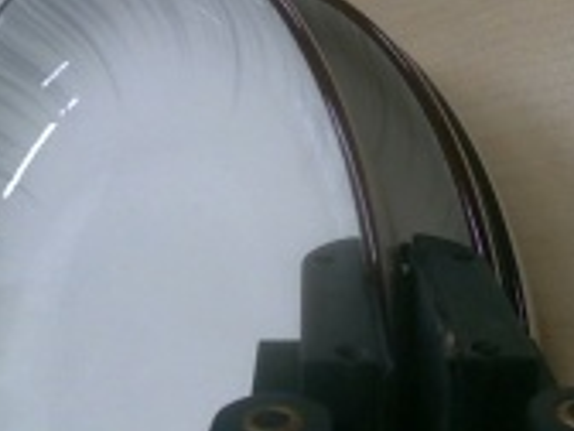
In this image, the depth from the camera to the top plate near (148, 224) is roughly 19.9 centimetres.
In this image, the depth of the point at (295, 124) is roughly 16.5 centimetres.
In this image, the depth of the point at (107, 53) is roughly 19.8 centimetres.
